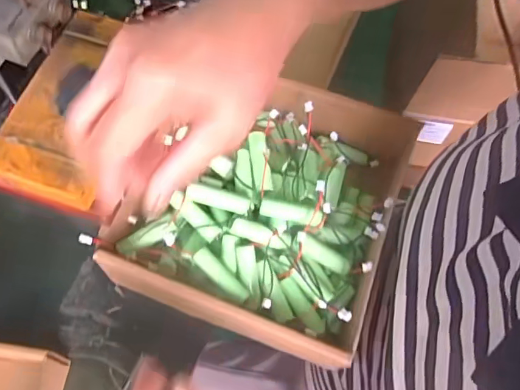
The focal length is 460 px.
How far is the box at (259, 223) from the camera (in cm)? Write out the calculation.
Edges: (97, 233), (363, 322)
Actual size ≈ 22.3 cm
Size in the image = sqrt((363 - 97)^2 + (322 - 233)^2) = 280 px
Distance from the camera = focal length * actual size / size in the image = 460 * 22.3 / 280 = 36.6 cm
